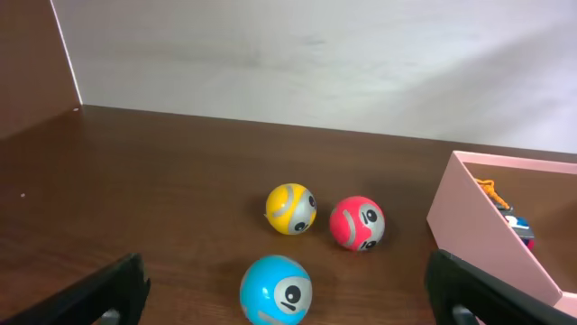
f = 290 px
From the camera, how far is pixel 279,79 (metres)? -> It's 0.610 metres away.
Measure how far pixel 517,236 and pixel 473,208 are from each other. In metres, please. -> They're about 0.064 metres apart.
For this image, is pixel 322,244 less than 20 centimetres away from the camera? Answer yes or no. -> No
